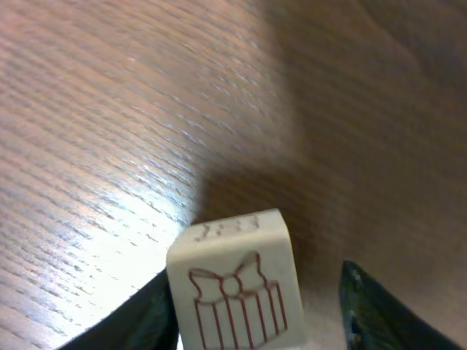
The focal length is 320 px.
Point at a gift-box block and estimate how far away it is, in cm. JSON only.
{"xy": [232, 268], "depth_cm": 7.5}
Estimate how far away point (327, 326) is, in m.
0.105
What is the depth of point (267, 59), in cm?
10.1
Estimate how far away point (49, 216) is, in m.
0.102
